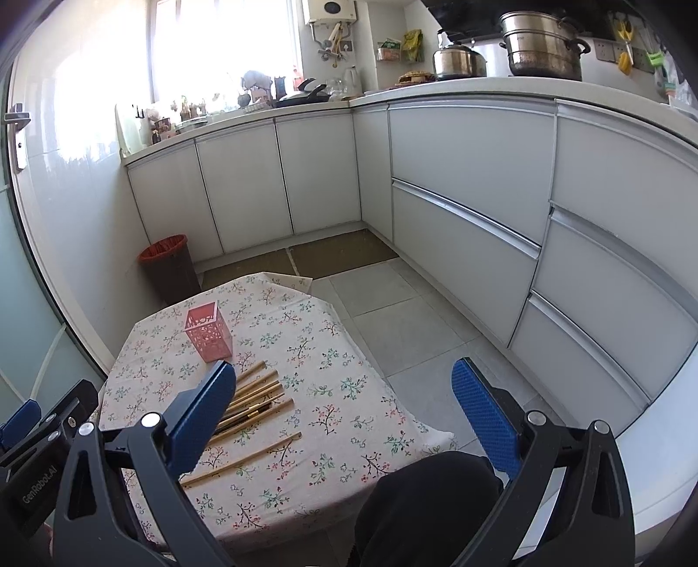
Q1. What's the depth of the point at x=244, y=309 in this frame?
A1. Approximately 658 millimeters.

Q2. The point at x=515, y=375: more than 1300 millimeters from the lens or not? True or false?
A2. False.

Q3. Depth of the point at x=145, y=284 from the viewer?
A3. Approximately 1041 millimeters.

Q4. how far apart the point at x=145, y=284 and the point at x=244, y=309
A4. Approximately 808 millimeters.

Q5. Tell me the distance between the camera and the point at x=321, y=147.
A5. Approximately 1242 millimeters.

Q6. What's the distance from my viewpoint to the point at x=528, y=345?
A6. Approximately 579 millimeters.

